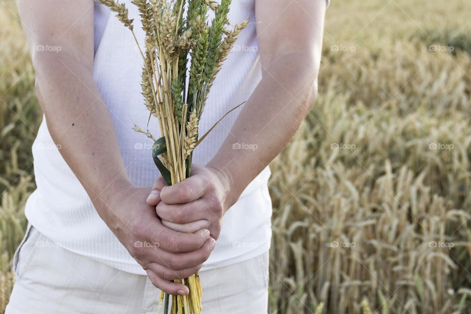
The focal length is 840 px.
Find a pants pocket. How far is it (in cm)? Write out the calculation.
Location: (25, 251)
Endpoints: (16, 279), (34, 227)
Size in the image = sqrt((34 - 16)^2 + (279 - 227)^2) = 55 px
Real size: about 9.0 cm
Depth = focal length * real size / size in the image = 840 * 9.0 / 55 = 137.5 cm
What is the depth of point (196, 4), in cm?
116.9
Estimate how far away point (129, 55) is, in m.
1.34
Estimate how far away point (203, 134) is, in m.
1.34
